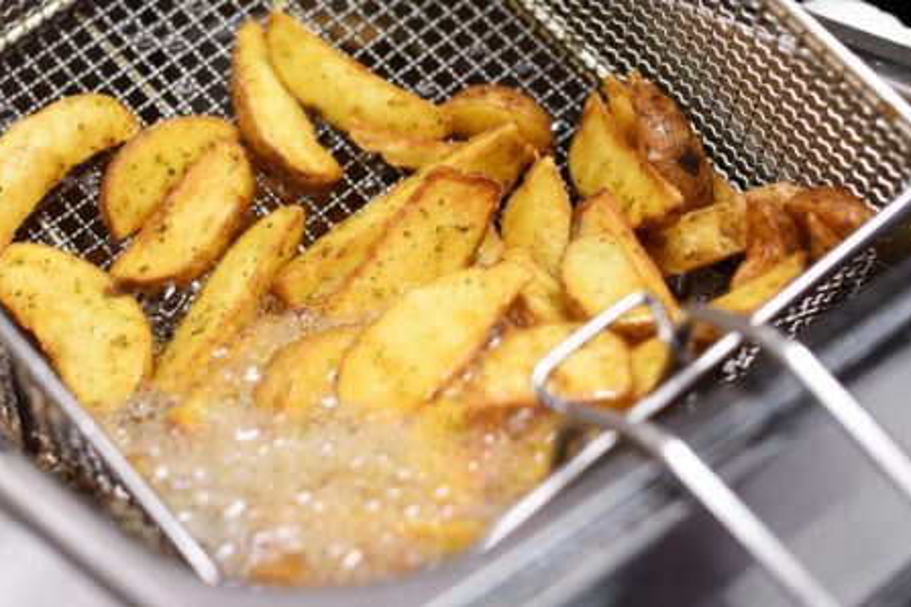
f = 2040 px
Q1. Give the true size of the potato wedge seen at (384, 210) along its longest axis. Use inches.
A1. roughly 3.1 inches

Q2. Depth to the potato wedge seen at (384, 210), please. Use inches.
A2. roughly 21.8 inches

